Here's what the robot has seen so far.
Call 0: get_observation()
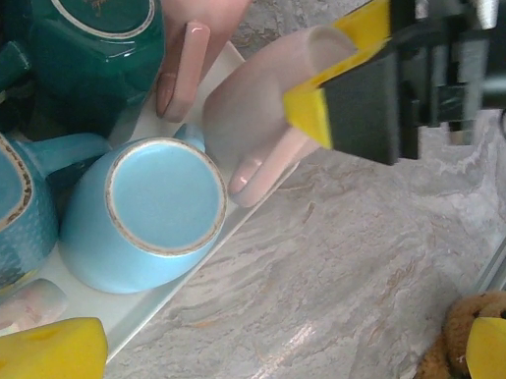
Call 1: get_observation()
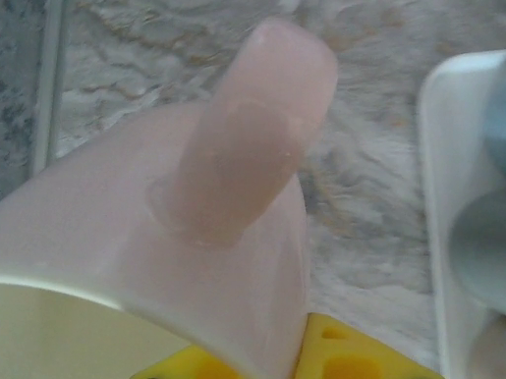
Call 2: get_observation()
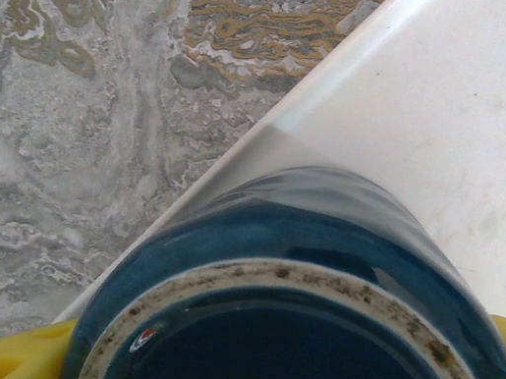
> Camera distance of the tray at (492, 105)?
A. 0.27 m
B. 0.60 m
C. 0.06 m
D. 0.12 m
D
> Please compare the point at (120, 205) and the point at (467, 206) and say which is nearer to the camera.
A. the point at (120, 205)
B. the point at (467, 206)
B
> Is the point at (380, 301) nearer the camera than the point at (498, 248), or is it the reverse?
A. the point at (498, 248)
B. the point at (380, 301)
B
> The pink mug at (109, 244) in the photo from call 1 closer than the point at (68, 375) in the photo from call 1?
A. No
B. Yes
B
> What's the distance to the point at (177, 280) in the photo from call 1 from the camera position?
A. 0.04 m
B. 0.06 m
B
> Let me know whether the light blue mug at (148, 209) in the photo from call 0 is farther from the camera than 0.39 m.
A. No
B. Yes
A
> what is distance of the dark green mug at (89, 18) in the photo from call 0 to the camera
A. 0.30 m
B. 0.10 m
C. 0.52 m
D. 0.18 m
D
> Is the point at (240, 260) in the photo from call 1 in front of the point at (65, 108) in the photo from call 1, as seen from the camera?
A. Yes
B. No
A
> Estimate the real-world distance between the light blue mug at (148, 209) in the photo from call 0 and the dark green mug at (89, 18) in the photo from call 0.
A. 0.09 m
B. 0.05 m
A
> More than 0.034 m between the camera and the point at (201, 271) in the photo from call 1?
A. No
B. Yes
B
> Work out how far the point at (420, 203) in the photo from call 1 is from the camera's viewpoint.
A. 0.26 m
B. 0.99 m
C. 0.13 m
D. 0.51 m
A
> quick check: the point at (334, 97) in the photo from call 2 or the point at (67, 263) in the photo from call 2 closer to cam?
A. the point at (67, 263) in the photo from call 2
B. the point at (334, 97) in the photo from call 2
B
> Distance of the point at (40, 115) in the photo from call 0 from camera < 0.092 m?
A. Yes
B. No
B
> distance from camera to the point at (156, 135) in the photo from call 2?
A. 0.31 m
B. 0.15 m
B
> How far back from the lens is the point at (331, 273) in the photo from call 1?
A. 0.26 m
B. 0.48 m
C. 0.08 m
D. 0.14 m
A
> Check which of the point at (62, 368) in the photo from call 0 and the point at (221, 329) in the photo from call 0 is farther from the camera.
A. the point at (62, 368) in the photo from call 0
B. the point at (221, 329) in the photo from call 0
B
